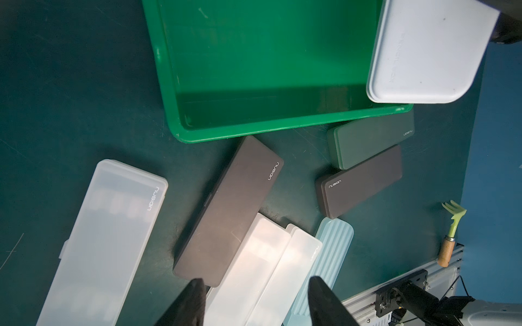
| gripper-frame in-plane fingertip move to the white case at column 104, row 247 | Left: 169mm and down: 74mm. |
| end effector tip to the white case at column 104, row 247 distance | 201mm. |
